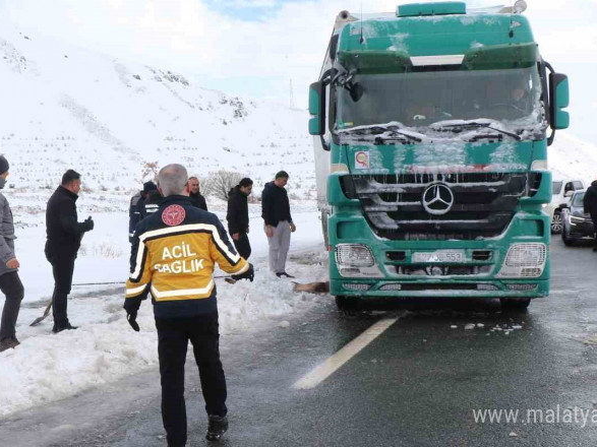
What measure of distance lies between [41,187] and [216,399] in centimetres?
4050

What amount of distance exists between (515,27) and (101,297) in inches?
275

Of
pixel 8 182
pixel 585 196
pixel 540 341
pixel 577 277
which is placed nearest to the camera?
pixel 540 341

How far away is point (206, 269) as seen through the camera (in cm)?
428

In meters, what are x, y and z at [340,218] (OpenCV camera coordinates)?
(0.47, -0.05, 7.86)

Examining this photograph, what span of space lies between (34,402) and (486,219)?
194 inches

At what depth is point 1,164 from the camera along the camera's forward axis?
683 cm

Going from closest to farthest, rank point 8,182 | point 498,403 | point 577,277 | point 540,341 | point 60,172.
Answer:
point 498,403 < point 540,341 < point 577,277 < point 8,182 < point 60,172

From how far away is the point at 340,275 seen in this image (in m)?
7.95

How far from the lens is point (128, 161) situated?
6081cm

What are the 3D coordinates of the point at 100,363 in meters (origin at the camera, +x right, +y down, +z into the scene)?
(-1.73, 1.22, 6.02)

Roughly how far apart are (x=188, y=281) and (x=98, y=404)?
1641 mm

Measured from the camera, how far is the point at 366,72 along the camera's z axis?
316 inches

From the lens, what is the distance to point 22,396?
5249 millimetres

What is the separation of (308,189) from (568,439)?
149 ft

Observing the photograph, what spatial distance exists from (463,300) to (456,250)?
2198 mm

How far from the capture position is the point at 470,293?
773cm

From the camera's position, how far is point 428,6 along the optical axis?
8988mm

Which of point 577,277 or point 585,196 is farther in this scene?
point 585,196

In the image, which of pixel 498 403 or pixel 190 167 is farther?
pixel 190 167

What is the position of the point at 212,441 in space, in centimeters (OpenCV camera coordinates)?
(-55, 138, 438)

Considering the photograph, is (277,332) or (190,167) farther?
(190,167)

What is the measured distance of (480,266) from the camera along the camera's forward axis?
25.3 ft
